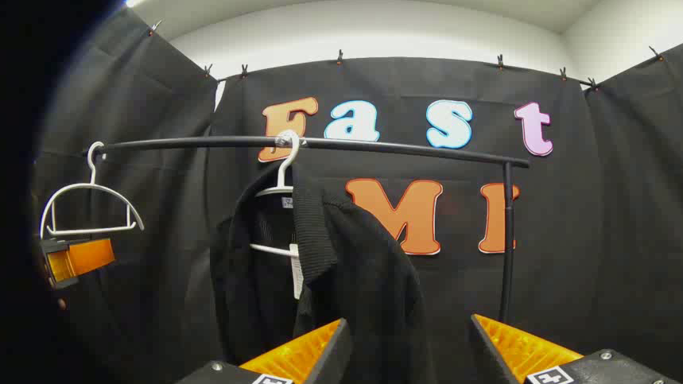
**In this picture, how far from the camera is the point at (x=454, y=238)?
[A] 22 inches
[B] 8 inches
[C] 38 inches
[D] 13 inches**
C

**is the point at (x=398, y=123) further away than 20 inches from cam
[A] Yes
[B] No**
A

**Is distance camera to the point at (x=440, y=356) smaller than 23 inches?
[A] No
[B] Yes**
A

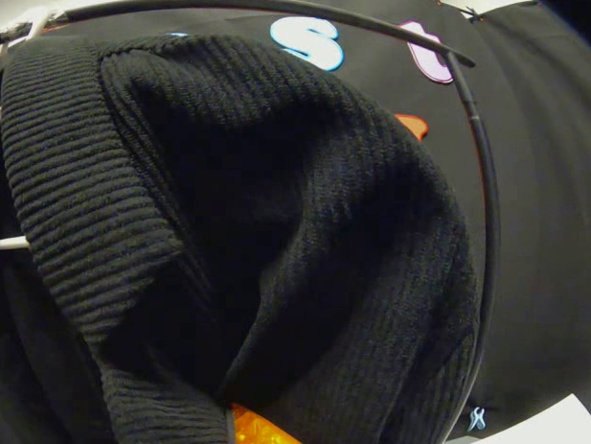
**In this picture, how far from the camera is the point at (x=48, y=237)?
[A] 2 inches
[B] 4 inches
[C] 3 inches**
C

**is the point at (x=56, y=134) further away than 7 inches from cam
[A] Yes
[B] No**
B

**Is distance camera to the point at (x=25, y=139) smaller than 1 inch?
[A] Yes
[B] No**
B

